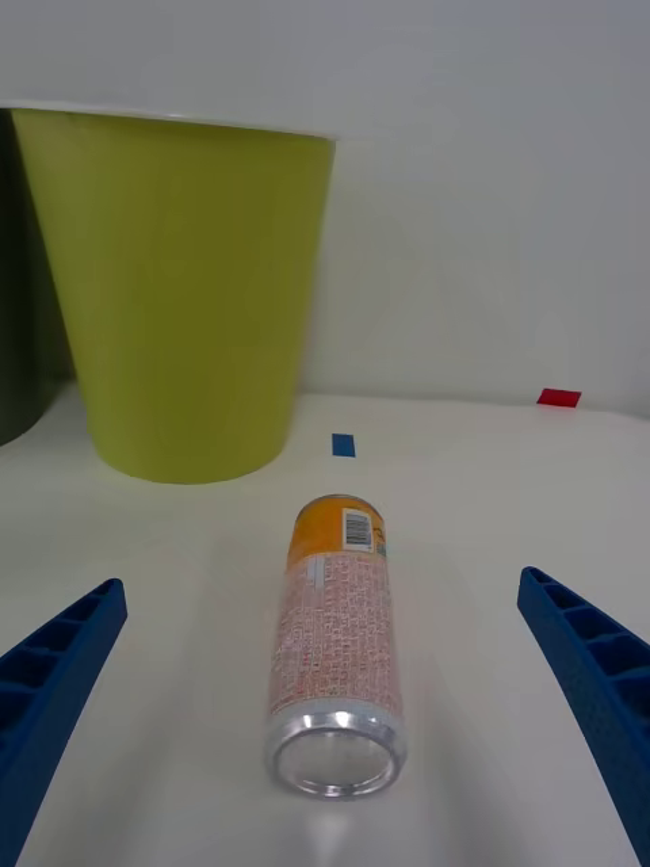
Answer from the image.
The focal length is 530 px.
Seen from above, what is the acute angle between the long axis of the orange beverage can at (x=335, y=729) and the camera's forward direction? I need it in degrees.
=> 3°
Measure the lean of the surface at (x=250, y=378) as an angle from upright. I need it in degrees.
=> 4°
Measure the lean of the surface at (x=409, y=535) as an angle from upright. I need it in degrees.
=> 90°
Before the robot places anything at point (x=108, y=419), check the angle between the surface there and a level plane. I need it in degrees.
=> 85°
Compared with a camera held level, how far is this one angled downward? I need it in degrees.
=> 28°
